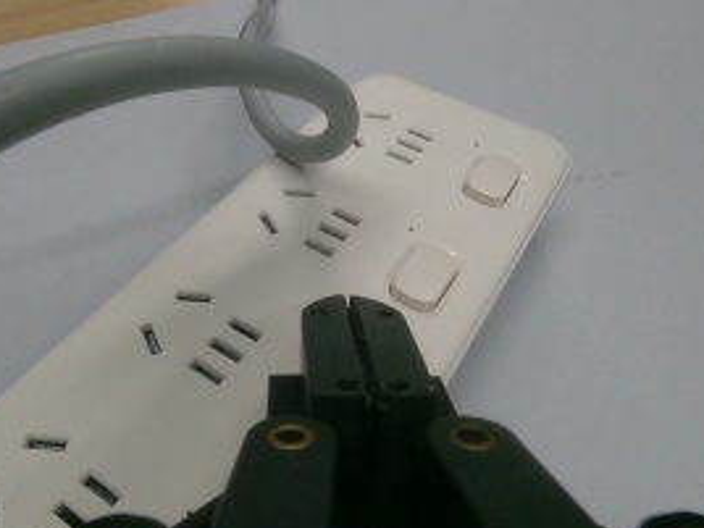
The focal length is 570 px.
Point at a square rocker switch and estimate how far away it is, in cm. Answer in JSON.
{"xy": [421, 277], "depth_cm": 13.0}
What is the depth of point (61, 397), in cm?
11.0
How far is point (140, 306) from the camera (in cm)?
12.4
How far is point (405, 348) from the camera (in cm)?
8.9
